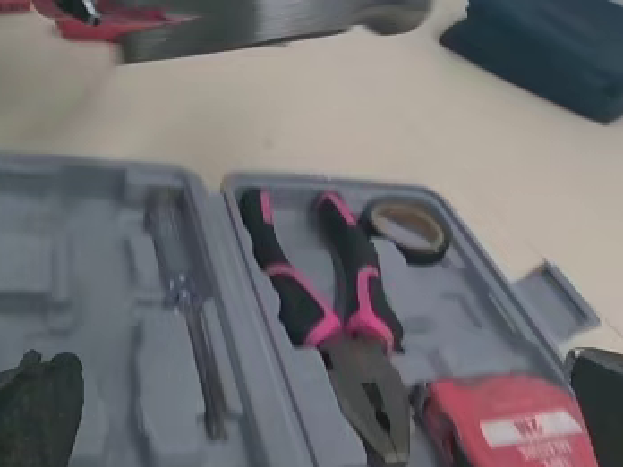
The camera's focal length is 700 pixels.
- viewer distance to pixel 439,287 (centimetres): 32
- depth to the red tape measure near 514,441 (centimetres): 23
- depth reading for pixel 212,33 (centimetres): 24
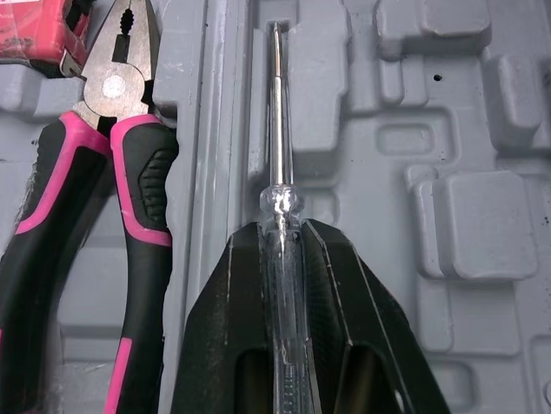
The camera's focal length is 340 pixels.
- viewer distance to pixel 209,194 (centimetres): 11
- depth to pixel 210,213 (centimetres): 11
- depth reading for pixel 466,30 (centimetres): 11
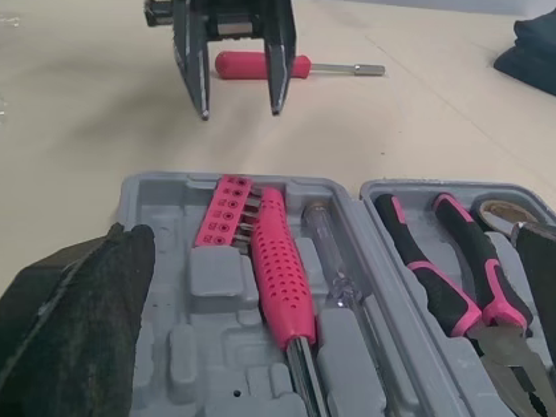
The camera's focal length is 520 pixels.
- viewer distance to the metal shaft near 344,69 (centimetres): 51
- depth to pixel 296,379 (centimetres): 19
- depth reading for pixel 39,64 (centimetres): 41
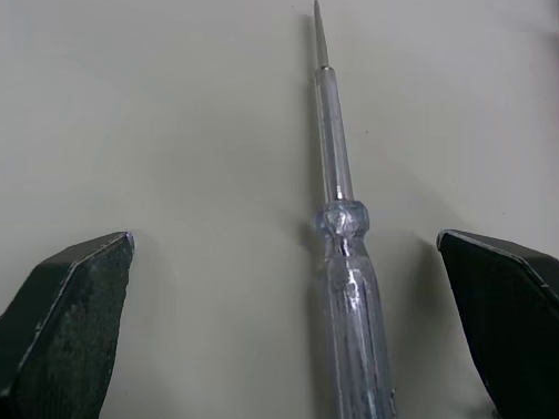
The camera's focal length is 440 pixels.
- viewer distance to pixel 310,298 (centimetres): 10
- depth to pixel 172,259 (centimetres): 10
- depth reading for pixel 242,68 (centimetres): 12
